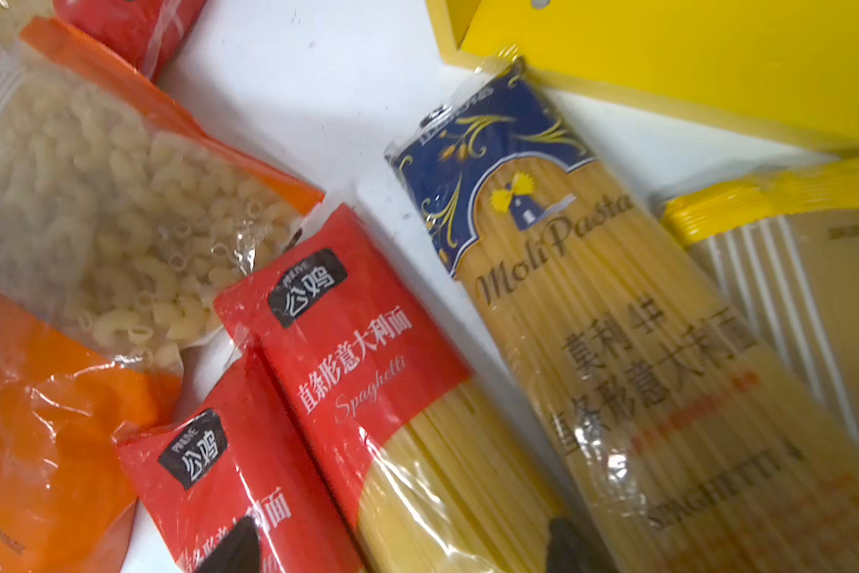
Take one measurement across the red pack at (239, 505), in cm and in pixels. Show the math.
True size ≈ 7.3 cm
Edge pixels: (168, 546), (313, 464)
Apparent size = √((313 - 168)² + (546 - 464)²) = 167 px
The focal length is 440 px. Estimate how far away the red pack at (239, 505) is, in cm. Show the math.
Depth = focal length × true size / apparent size = 440 × 7.3 / 167 = 19.2 cm
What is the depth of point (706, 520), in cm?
13.3
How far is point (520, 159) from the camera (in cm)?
18.4
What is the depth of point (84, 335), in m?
0.198
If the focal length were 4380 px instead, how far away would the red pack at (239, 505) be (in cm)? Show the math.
Depth = focal length × true size / apparent size = 4380 × 7.3 / 167 = 191.5 cm
